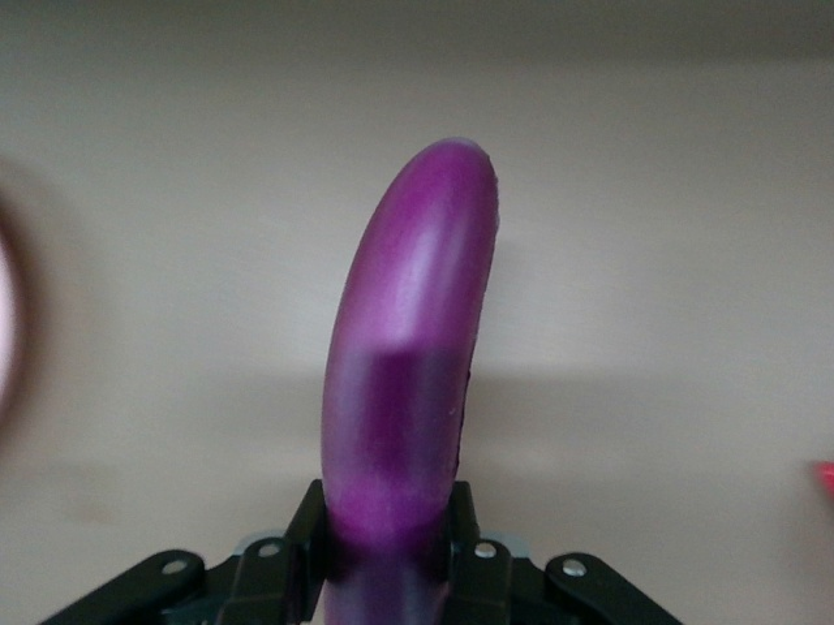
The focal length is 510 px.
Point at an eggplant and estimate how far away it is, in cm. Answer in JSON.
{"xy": [412, 298], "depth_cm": 11.8}
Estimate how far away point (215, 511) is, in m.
0.24
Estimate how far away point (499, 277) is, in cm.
24.1
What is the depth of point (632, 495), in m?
0.23
